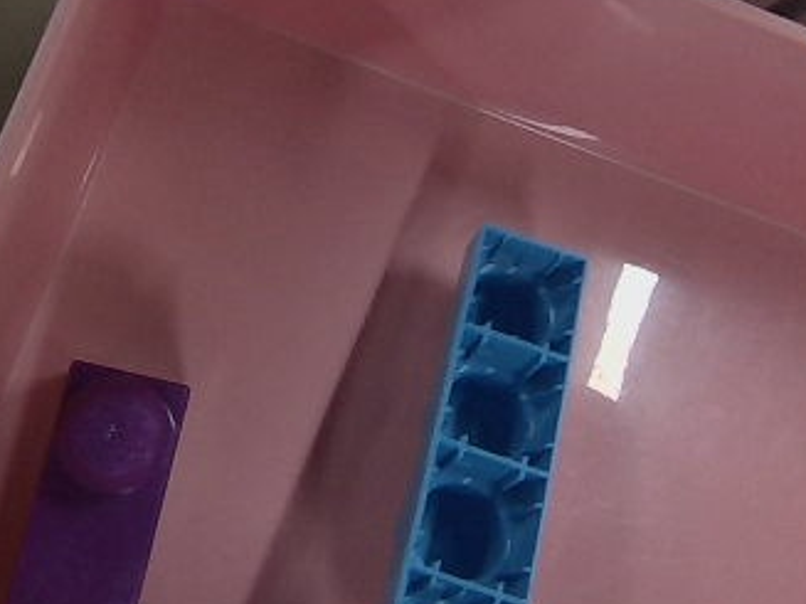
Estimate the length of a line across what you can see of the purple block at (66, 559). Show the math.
Actual span ≈ 3.0 cm
Edge pixels: (22, 548), (144, 580)
Apparent span = √((144 - 22)² + (580 - 548)²) = 126 px
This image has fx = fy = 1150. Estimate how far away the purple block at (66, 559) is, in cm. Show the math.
Distance from the camera = focal length · actual span / apparent span = 1150 · 3.0 / 126 = 27.4 cm
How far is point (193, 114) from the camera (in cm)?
34.6
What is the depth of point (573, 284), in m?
0.314
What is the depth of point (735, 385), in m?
0.357
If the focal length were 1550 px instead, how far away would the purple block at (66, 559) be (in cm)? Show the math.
Distance from the camera = focal length · actual span / apparent span = 1550 · 3.0 / 126 = 36.9 cm
